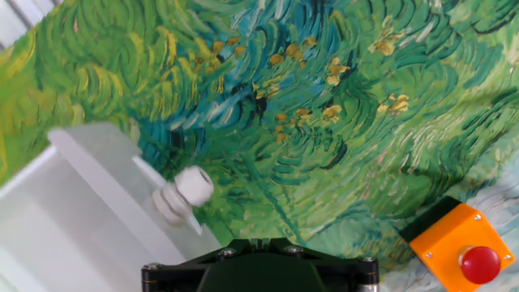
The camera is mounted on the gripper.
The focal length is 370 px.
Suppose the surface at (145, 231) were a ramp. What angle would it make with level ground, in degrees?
around 3 degrees

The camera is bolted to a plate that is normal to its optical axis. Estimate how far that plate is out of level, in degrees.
around 8 degrees

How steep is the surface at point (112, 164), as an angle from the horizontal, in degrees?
around 89 degrees

